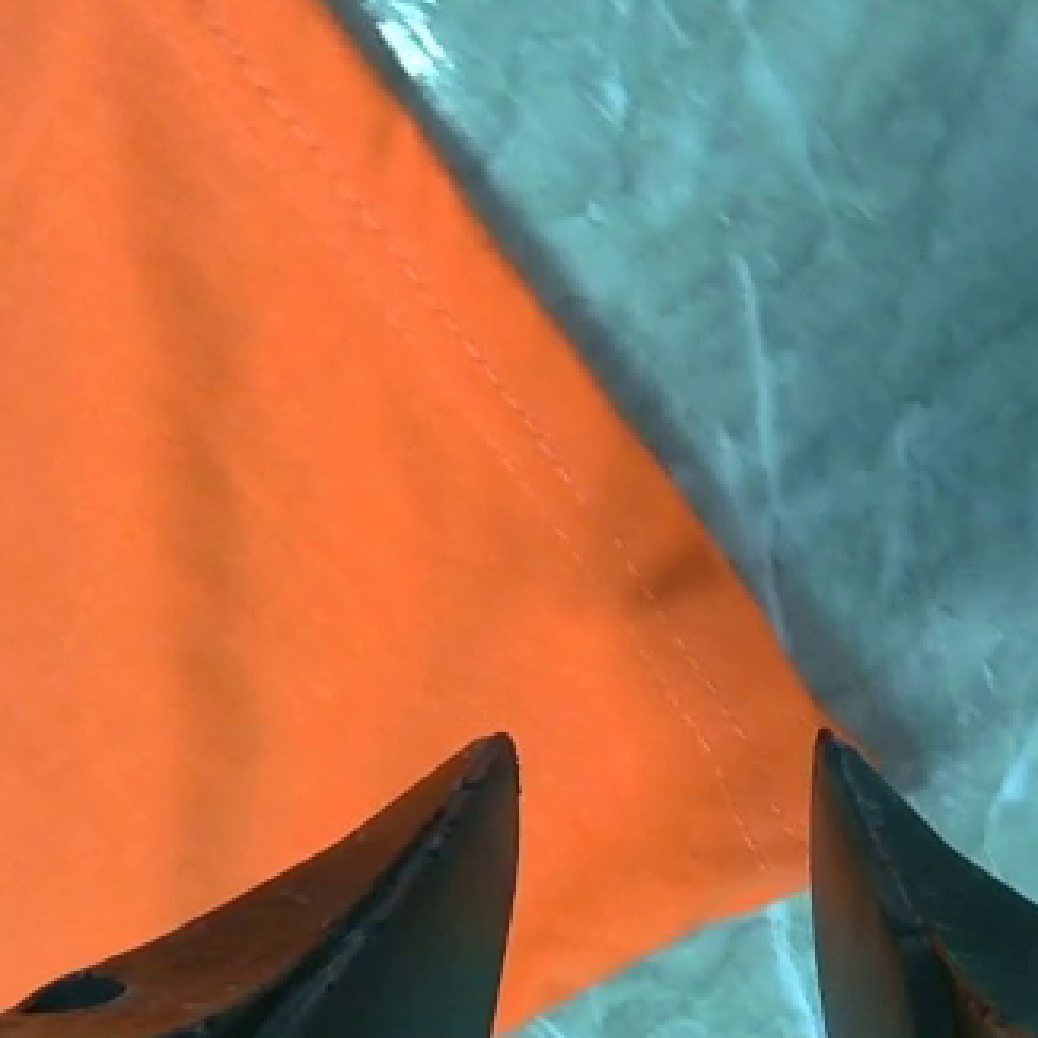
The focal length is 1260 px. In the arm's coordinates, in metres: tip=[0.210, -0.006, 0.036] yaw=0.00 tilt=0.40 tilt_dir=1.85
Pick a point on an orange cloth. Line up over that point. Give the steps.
Orange cloth: at (144, 479)
Spot straight below the gripper: (690, 654)
Error right in the image ≈ -0.074 m
Error up in the image ≈ 0.024 m
Image right, in the arm's axes = (cos(yaw), sin(yaw)) = (cos(0.00), sin(0.00)) = (1.000, 0.000)
Image up, in the arm's axes = (-sin(yaw), cos(yaw)) = (0.000, 1.000)
Move = error right * image right + error up * image up = -0.074 * (1.000, 0.000) + 0.024 * (0.000, 1.000) = (-0.074, 0.024) m
Goal = tip + move = (0.210, -0.006) + (-0.074, 0.024) = (0.136, 0.018) m
Length of the move = sqrt((-0.074)^2 + 0.024^2) = 0.078 m
Lined up already (within 0.02 m)? 0.078 >= 0.02, so no
